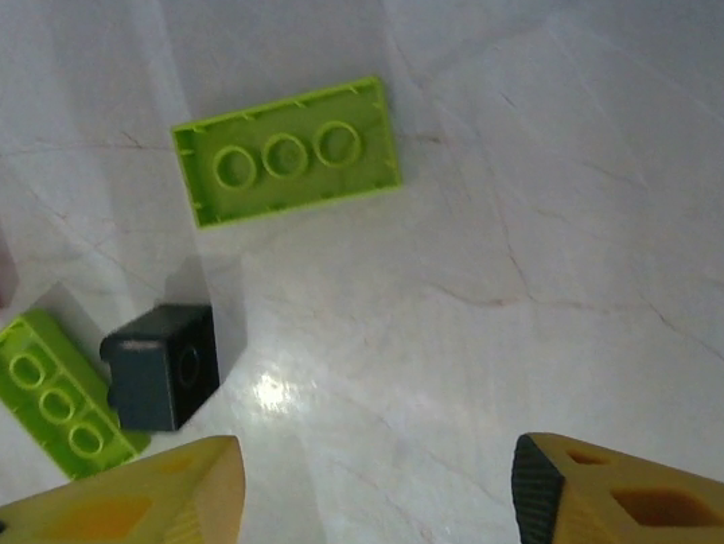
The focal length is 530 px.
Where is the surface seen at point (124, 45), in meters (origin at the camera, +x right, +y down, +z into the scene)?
(-0.075, -0.071, 0.165)

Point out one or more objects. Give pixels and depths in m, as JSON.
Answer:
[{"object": "lime lego", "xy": [288, 151], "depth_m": 0.155}]

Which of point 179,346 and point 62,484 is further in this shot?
point 62,484

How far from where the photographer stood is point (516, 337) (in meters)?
0.167

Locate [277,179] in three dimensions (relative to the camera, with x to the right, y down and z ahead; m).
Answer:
(-0.025, -0.028, 0.159)

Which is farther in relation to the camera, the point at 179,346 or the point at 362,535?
the point at 362,535

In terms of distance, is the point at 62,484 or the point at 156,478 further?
the point at 62,484

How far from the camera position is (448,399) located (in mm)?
176

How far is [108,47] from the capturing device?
167 mm

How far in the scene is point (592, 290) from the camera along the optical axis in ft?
0.525

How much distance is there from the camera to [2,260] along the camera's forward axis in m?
0.192

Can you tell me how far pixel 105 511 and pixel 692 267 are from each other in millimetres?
159

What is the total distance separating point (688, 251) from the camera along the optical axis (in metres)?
0.153

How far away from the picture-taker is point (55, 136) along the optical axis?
177 mm

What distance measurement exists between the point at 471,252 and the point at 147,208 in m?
0.108

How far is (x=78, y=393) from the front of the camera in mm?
191

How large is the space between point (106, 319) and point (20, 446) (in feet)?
0.234

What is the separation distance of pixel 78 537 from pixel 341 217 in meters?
0.116
